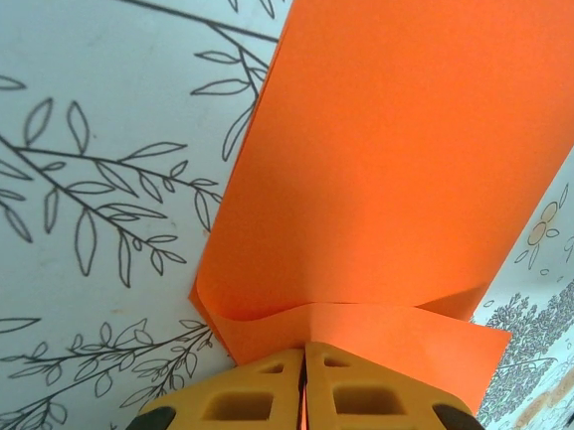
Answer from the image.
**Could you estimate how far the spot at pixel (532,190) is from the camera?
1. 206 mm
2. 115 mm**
2. 115 mm

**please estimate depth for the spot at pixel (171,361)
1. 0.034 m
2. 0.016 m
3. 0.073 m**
3. 0.073 m

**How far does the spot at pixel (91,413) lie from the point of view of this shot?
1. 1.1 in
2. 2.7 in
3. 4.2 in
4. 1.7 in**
2. 2.7 in

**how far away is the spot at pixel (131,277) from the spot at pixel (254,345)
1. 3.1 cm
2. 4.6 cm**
1. 3.1 cm

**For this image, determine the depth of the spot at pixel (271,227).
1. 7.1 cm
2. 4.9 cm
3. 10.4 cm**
1. 7.1 cm

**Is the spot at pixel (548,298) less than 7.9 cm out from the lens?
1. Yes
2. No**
2. No

